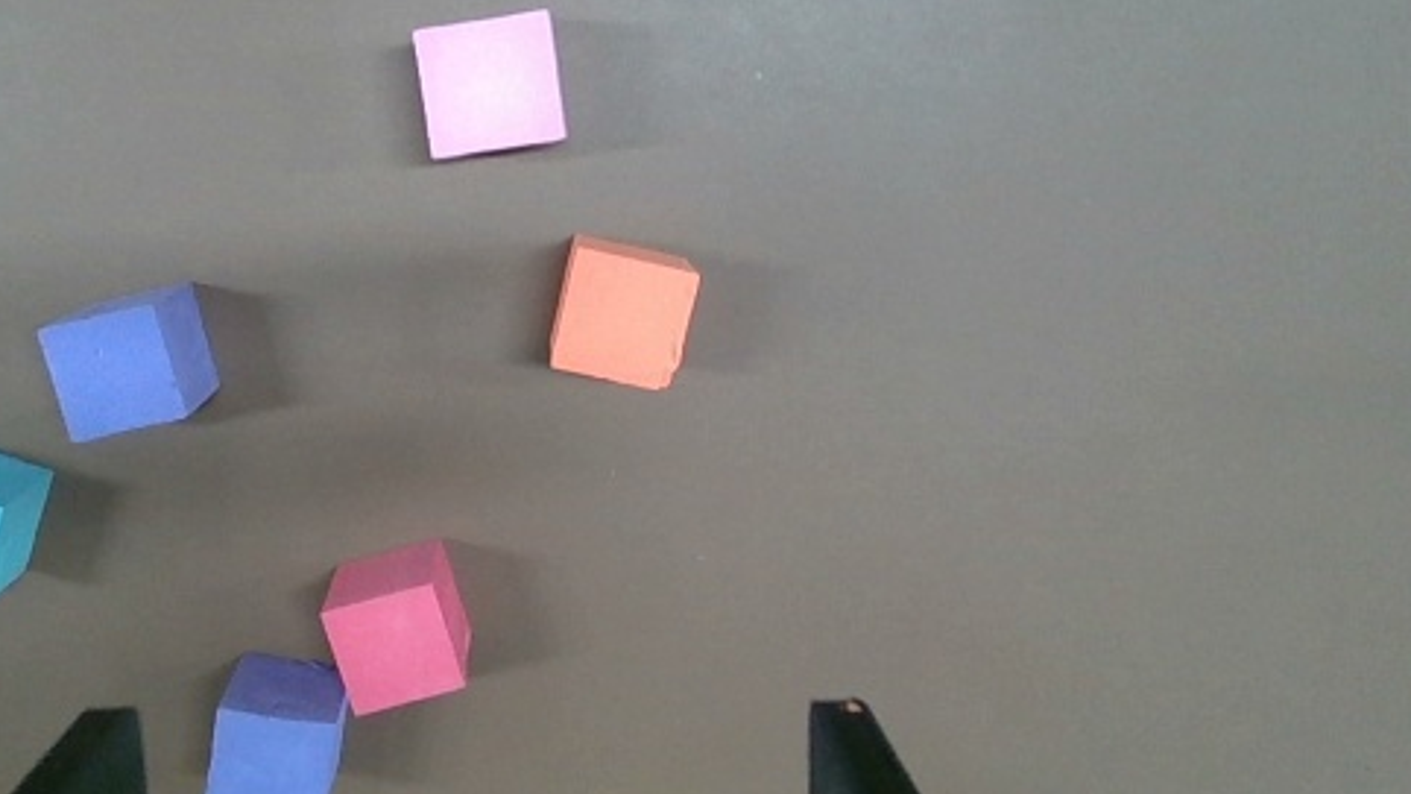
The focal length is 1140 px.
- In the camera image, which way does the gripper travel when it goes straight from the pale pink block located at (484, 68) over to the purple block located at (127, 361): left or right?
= left
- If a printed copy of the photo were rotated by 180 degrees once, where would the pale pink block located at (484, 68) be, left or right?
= right
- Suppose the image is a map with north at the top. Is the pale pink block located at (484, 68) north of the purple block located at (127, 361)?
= yes
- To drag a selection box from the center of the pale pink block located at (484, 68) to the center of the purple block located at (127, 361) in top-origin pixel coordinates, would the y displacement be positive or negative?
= positive
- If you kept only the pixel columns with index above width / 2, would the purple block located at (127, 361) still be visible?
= no
